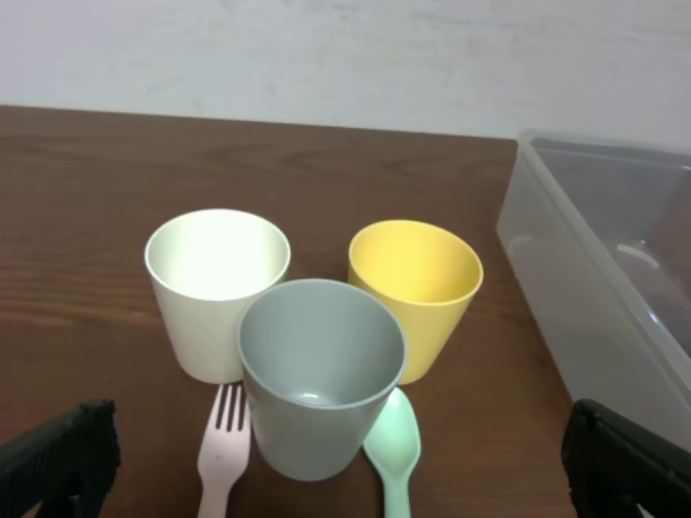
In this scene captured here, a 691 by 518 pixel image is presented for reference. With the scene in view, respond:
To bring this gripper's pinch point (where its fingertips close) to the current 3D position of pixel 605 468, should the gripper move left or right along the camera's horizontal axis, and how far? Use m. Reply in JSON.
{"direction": "right", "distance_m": 0.046}

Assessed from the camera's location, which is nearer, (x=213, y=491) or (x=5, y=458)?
(x=5, y=458)

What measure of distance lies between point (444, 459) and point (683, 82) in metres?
0.633

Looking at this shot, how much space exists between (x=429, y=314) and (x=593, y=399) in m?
0.126

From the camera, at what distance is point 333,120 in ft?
1.962

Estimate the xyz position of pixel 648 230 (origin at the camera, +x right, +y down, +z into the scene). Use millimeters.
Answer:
(291, -27, 453)

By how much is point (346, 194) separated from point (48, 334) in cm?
28.9

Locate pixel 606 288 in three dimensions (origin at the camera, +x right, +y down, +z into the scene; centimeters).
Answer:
(14.7, 1.7, 26.5)

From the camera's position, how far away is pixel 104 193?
0.423 m

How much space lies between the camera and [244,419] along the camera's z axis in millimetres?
262

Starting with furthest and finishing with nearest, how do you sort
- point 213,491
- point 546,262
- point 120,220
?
point 120,220
point 546,262
point 213,491

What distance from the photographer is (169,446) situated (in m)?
0.245

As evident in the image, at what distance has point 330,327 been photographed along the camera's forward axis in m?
0.251

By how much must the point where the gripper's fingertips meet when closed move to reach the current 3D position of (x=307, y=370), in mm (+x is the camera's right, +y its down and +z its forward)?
(-19, 30, 174)

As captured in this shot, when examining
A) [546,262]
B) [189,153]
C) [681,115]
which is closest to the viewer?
[546,262]

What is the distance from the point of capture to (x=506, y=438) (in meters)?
0.279

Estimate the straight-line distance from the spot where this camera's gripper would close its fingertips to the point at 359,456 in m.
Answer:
0.177

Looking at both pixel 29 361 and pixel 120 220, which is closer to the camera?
pixel 29 361

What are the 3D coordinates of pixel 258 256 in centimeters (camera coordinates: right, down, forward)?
(-5.3, -0.1, 28.5)

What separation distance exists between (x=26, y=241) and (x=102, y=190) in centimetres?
8.8

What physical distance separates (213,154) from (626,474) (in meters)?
0.496

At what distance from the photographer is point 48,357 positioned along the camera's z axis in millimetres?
278

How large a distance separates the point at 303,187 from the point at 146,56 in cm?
24.7

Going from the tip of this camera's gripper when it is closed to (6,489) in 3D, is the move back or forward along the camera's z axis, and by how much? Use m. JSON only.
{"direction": "back", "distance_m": 0.028}

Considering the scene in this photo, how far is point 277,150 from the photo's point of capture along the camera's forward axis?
20.97 inches

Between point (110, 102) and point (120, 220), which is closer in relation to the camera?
point (120, 220)

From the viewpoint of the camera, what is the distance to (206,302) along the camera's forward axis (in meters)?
0.222
